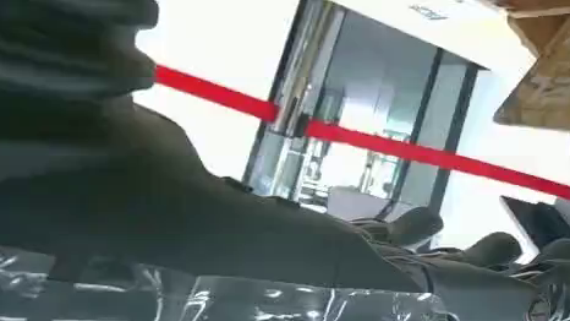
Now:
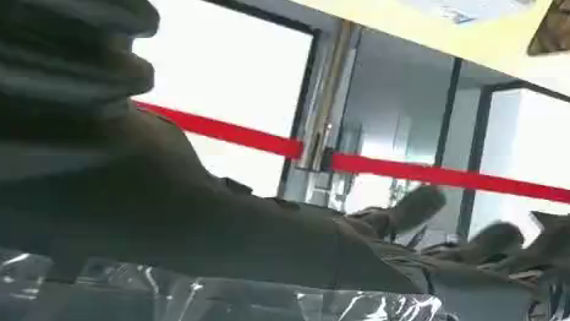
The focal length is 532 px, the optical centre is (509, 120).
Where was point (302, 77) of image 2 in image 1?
[287, 37]
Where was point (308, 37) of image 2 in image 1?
out of view
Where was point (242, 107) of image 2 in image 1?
[222, 61]
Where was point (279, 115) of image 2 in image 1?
[259, 73]
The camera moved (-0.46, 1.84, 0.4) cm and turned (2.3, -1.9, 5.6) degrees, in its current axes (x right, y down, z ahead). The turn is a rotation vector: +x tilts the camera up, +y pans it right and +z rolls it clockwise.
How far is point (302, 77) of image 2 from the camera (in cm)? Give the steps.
Match in image 1: (287, 37)
Lens distortion: small
Without the rotation = (287, 37) rotated by (-2.3, 1.9, -5.6) degrees = (303, 80)
Shift in y = 80 − 77 = 3 px, too small to triangulate
Depth by eye ≈ 342.1 cm
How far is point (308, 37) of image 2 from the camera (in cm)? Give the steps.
Match in image 1: out of view, so can't triangulate
Depth by eye ≈ 345.7 cm
